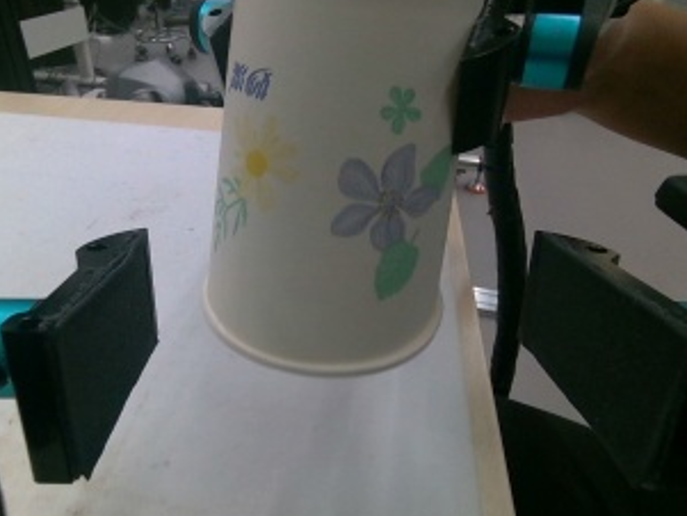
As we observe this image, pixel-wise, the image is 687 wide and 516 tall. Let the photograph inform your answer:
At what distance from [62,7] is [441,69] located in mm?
2769

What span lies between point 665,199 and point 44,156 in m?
0.464

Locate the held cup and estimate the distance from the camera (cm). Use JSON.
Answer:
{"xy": [329, 186], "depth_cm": 9.9}

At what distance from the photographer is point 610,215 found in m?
1.592

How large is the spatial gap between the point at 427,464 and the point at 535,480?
0.479 ft

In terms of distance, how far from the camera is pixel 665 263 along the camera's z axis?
1.388 metres

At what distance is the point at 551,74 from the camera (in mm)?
108

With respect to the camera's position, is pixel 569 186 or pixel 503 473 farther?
pixel 569 186

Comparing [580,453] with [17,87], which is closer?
[580,453]

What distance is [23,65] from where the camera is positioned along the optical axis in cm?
114.8

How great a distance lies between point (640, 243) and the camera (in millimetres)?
1467

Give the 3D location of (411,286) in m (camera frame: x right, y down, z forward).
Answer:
(0.015, 0.006, 0.114)

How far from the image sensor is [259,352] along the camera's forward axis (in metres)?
0.114

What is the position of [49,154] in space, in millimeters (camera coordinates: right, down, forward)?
(-255, -90, 405)

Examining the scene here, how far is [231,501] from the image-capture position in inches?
7.12

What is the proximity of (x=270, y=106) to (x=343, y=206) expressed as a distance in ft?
0.081

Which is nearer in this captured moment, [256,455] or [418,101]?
[418,101]

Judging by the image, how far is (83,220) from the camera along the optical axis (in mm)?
324
